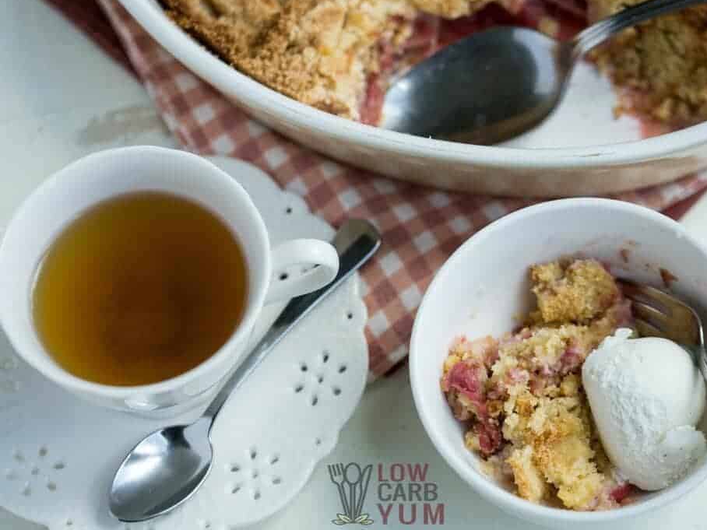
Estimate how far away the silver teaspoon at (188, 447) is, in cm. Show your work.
Edge pixels: (380, 233), (114, 517)
True size parallel to the image plane ≈ 14.3 cm
Size in pixels = √((380 - 114)² + (517 - 233)²) = 389 px
Focal length ≈ 1270 px
Depth = focal length × true size / size in pixels = 1270 × 14.3 / 389 = 46.7 cm
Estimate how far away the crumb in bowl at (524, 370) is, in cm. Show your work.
Edge pixels: (569, 258), (569, 510)
True size parallel to the image plane ≈ 9.2 cm
Size in pixels = 510 - 258 = 252 px
Depth = focal length × true size / size in pixels = 1270 × 9.2 / 252 = 46.4 cm
